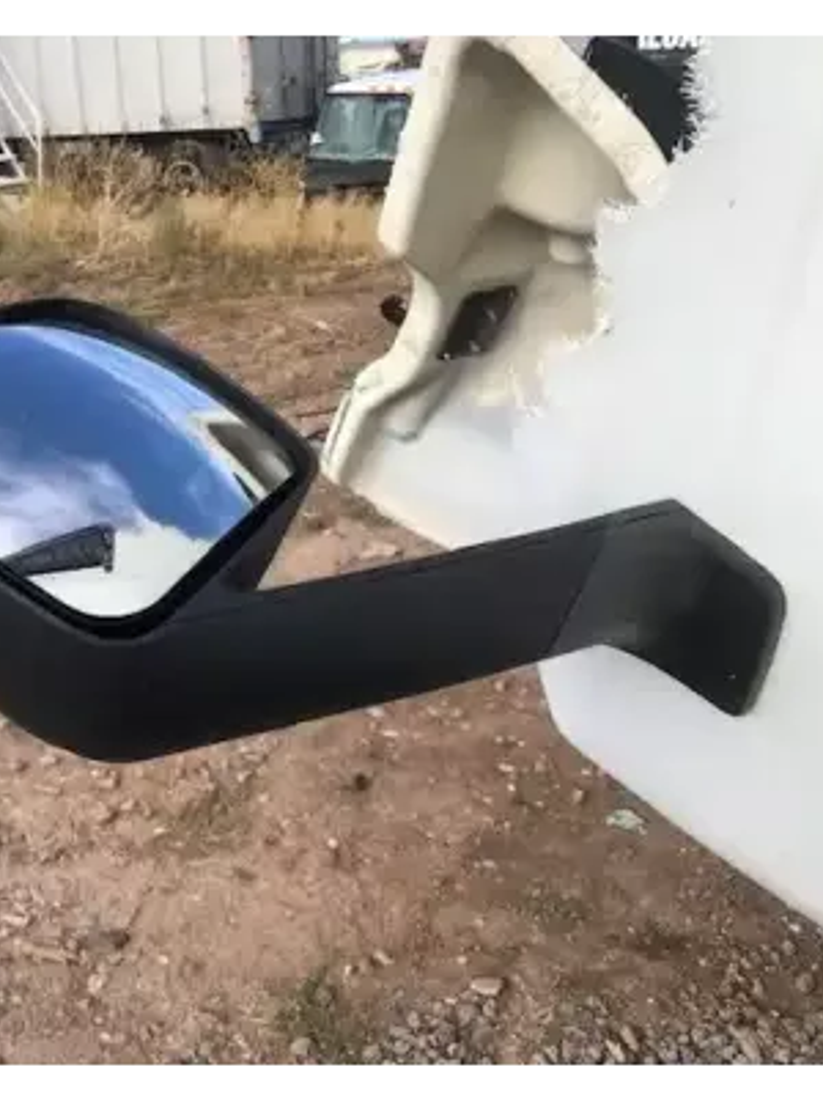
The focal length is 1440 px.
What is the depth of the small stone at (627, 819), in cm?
188.8
